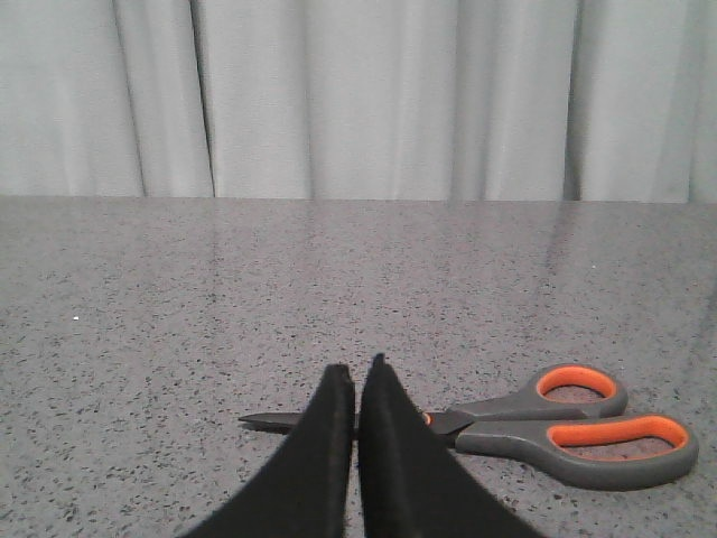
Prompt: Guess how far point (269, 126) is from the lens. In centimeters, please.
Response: Roughly 57.4 cm.

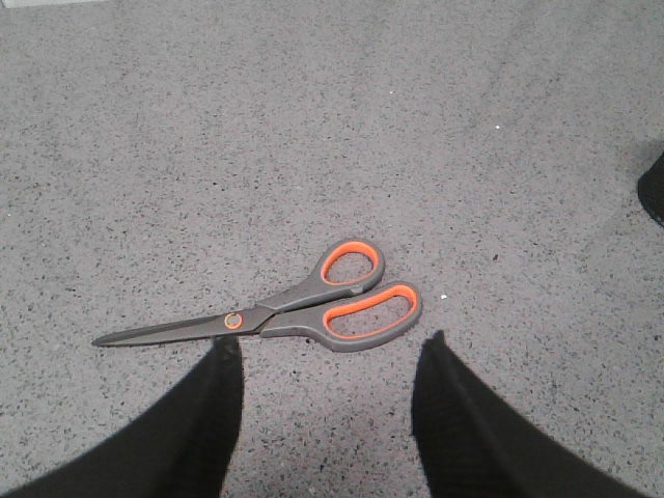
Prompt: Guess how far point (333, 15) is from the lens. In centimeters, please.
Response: Roughly 54.3 cm.

